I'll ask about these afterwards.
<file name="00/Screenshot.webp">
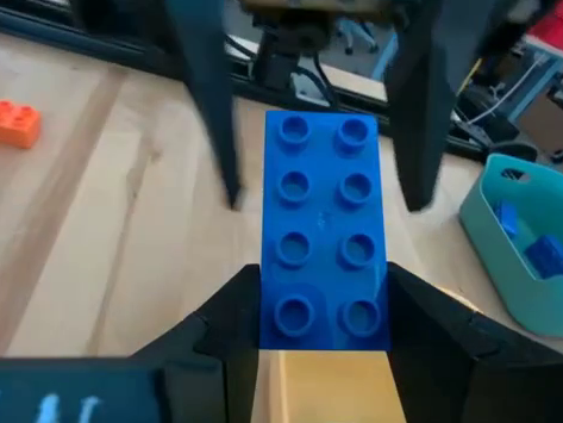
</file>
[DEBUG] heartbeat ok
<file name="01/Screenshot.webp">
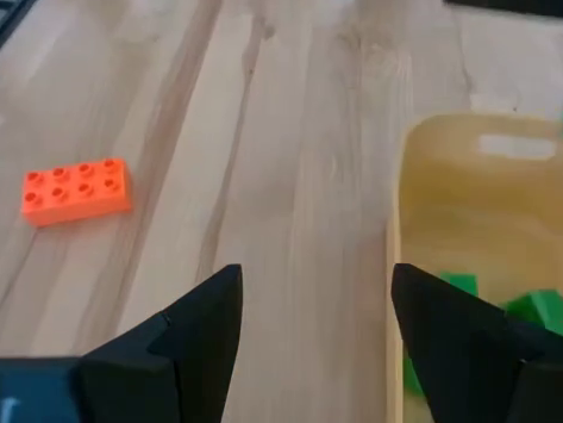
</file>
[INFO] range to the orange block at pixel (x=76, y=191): 23 cm.
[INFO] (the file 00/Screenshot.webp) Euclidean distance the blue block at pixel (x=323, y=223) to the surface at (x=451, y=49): 7 cm.
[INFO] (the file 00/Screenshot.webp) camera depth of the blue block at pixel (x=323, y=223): 9 cm.
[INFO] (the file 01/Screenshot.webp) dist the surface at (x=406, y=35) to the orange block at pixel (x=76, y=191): 31 cm.
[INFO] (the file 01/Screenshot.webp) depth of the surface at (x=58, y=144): 28 cm.
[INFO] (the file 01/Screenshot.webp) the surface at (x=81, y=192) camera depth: 23 cm.
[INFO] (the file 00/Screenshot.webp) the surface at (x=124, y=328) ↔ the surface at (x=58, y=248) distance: 8 cm.
